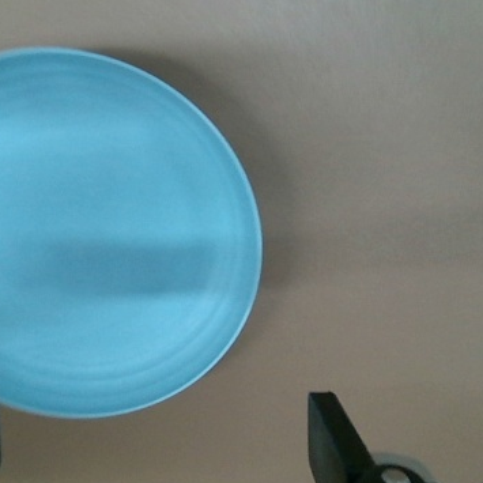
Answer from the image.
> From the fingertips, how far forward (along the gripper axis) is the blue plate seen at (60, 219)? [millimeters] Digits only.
122
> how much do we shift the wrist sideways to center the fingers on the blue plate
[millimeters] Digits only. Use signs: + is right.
-57
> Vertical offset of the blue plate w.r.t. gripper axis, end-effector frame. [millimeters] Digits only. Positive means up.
40
